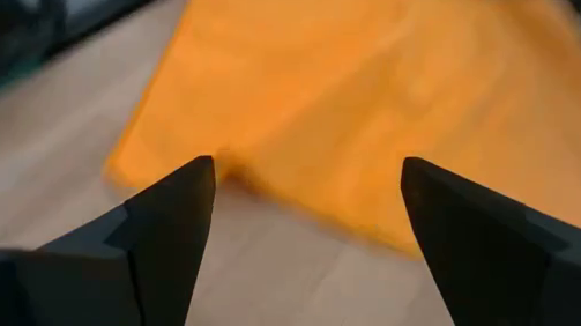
For alignment with the orange towel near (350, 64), what lateral step should the arm take? I need it in cm. Use signs: + is right.
+5.8
How far forward must the end effector still travel before its fingertips draw even with the orange towel? I need it in cm.
21.0
